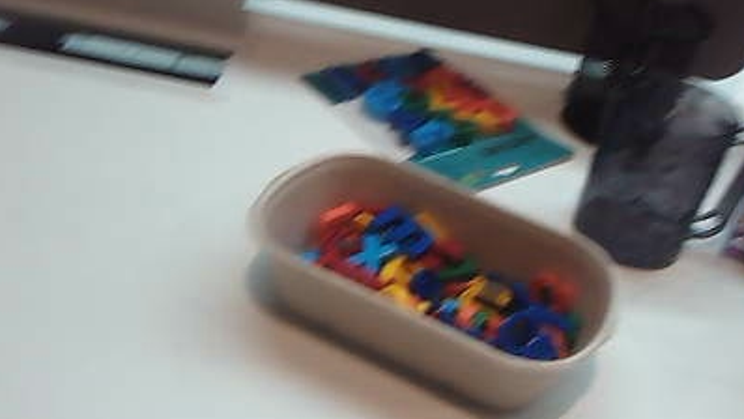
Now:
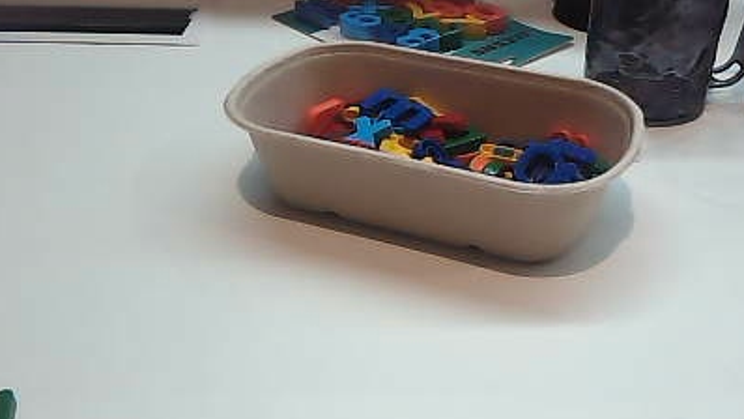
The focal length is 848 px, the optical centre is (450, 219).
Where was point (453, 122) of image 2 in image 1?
[451, 252]
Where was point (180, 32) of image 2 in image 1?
[211, 83]
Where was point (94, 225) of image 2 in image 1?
[110, 306]
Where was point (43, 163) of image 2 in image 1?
[69, 225]
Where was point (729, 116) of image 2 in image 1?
[701, 267]
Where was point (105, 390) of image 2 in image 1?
out of view
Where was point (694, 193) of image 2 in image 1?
[654, 352]
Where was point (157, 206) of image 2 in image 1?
[170, 292]
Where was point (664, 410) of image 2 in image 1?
out of view
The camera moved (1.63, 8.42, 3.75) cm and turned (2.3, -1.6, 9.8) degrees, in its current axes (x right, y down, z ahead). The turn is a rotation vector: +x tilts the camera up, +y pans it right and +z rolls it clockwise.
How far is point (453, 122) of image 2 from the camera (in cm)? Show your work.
Match in image 1: (451, 252)
Lens distortion: small
With the camera's turn undone = (451, 252) rotated by (-2.3, 1.6, -9.8) degrees = (483, 283)
Shift in y = 283 − 122 = 161 px
Pixels from centre = 283 − 219 = 64 px
Depth = (focal length × move down − pixels from centre × move ahead) ÷ shift = (848 × 8.42 − 64 × 3.75) ÷ 161 = (7140.16 − 240) ÷ 161 = 6900.16 ÷ 161 = 42.9 cm
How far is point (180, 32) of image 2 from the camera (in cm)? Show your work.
Match in image 1: (211, 83)
Lens distortion: small
With the camera's turn undone = (211, 83) rotated by (-2.3, 1.6, -9.8) degrees = (221, 158)
Shift in y = 158 − 32 = 126 px
Pixels from centre = 158 − 219 = -61 px
Depth = (focal length × move down − pixels from centre × move ahead) ÷ shift = (848 × 8.42 − (-61) × 3.75) ÷ 126 = (7140.16 − (-228.75)) ÷ 126 = 7368.91 ÷ 126 = 58.5 cm
